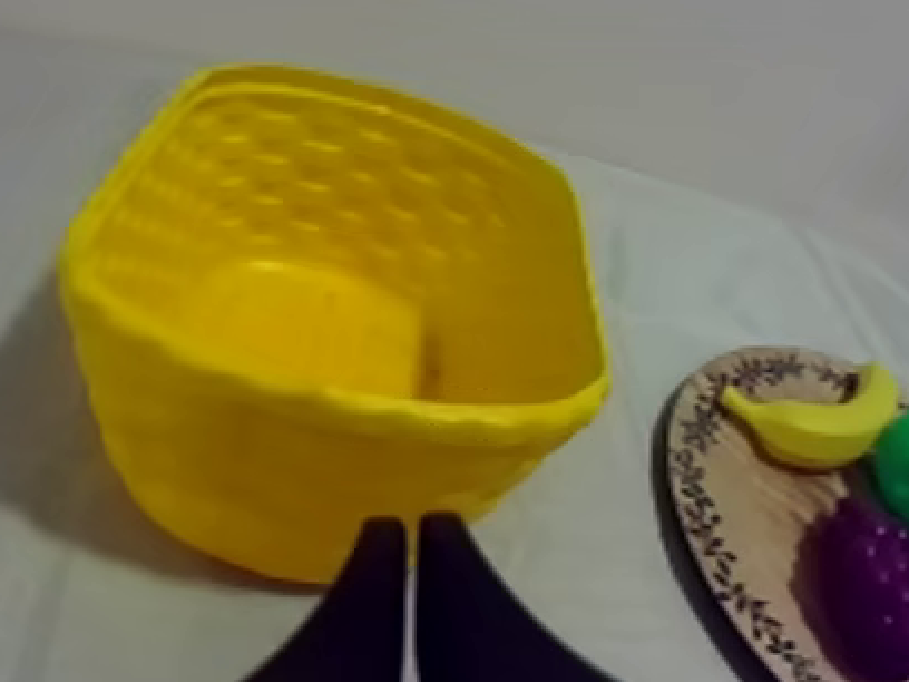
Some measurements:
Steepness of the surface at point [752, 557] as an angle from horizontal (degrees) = 7°
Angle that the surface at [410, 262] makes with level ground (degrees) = 77°
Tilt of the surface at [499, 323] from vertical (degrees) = 15°
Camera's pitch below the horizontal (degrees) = 36°
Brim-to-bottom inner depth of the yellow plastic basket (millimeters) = 111 millimetres
